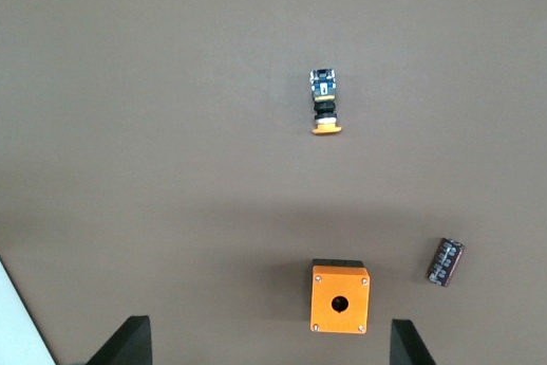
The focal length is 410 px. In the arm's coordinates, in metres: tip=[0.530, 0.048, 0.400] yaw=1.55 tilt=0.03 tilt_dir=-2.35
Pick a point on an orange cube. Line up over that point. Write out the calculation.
Orange cube: at (340, 297)
Spot straight below the gripper: (298, 196)
Offset right in the picture ~ 0.055 m
Offset up in the picture ~ -0.127 m
Picture right, in the arm's axes = (cos(yaw), sin(yaw)) = (cos(1.55), sin(1.55)) = (0.021, 1.000)
Picture up, in the arm's axes = (-sin(yaw), cos(yaw)) = (-1.000, 0.021)
Move = offset right * picture right + offset up * picture up = 0.055 * (0.021, 1.000) + (-0.127) * (-1.000, 0.021) = (0.128, 0.052) m
Target = tip + move = (0.530, 0.048) + (0.128, 0.052) = (0.658, 0.100) m
Distance to move = sqrt(0.128**2 + 0.052**2) = 0.138 m
Lined up already (within 0.02 m)? 0.138 >= 0.02, so no
